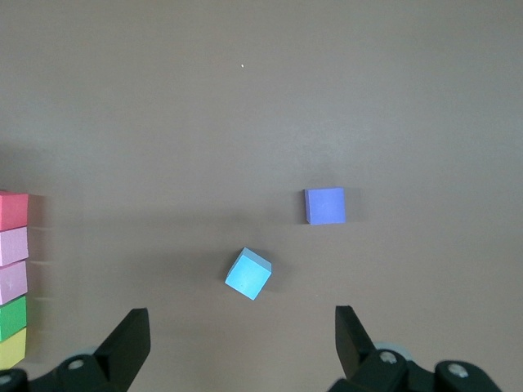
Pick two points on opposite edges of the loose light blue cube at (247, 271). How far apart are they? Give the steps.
Physical size ≈ 6.5 cm
Endpoints: (233, 263), (265, 283)
Size in pixels = sqrt((265 - 233)^2 + (283 - 263)^2) = 38 px
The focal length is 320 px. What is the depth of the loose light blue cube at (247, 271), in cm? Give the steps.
Depth = focal length * physical size / size in pixels = 320 * 6.5 / 38 = 54.7 cm
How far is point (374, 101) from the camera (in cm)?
57.9
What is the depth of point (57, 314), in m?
0.61
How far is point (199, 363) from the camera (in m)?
0.62
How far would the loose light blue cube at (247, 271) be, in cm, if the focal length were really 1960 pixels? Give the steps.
Depth = focal length * physical size / size in pixels = 1960 * 6.5 / 38 = 335.3 cm
